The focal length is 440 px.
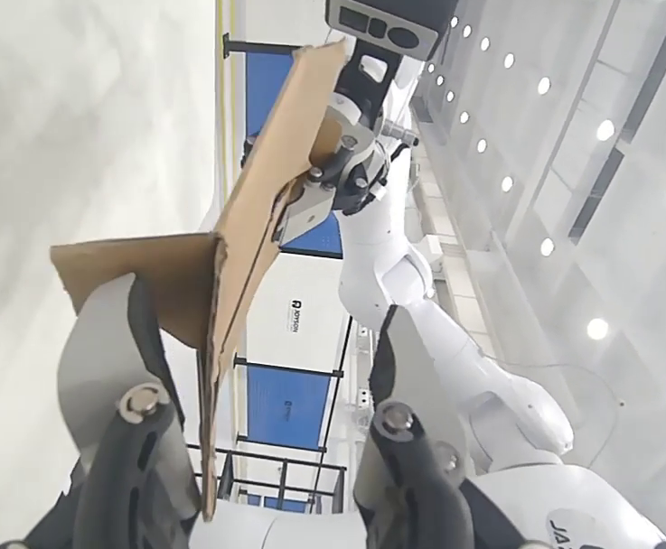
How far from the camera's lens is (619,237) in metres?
4.49

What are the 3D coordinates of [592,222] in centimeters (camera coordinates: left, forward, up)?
(-268.2, 482.1, 53.1)

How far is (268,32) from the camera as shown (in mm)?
2786

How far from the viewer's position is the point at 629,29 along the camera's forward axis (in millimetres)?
4495

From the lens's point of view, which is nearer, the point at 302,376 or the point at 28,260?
the point at 28,260

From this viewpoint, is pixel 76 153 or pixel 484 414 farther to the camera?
pixel 484 414

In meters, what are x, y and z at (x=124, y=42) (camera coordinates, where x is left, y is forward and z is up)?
(0.167, 0.341, 0.188)

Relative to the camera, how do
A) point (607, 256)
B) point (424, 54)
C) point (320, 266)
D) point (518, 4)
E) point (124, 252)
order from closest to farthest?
point (124, 252) < point (424, 54) < point (320, 266) < point (607, 256) < point (518, 4)

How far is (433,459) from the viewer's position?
0.08 metres

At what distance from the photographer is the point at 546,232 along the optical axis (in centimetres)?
553.0

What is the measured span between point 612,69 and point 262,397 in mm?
4792

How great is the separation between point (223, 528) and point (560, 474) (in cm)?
39.9

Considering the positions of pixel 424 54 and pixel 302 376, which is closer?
pixel 424 54

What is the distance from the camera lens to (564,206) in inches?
208.07

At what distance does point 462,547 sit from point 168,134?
497mm

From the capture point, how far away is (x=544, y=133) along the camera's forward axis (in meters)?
5.65

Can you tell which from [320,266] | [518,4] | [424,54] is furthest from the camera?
[518,4]

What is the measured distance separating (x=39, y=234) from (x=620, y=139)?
216.75 inches

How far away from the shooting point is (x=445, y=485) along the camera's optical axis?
77 millimetres

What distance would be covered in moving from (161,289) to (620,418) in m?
5.12

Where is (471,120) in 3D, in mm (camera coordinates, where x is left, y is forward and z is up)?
(-2088, 7058, 2333)

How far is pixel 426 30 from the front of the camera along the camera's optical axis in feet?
0.78

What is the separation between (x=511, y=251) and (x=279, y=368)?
11.702ft
